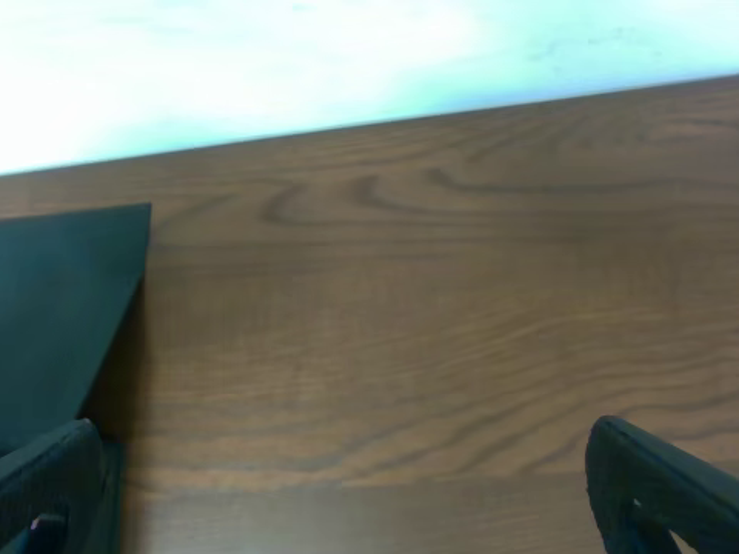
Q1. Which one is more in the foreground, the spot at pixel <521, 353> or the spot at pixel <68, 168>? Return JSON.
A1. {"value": "spot at pixel <521, 353>"}

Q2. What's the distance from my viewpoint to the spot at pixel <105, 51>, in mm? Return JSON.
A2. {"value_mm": 438}

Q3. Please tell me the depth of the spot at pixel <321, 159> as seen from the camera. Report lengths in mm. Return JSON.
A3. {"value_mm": 519}

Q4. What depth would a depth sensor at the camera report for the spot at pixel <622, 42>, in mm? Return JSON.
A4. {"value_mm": 481}

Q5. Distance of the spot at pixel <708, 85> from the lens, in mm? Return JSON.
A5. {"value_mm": 515}

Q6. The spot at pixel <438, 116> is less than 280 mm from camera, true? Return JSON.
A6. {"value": false}

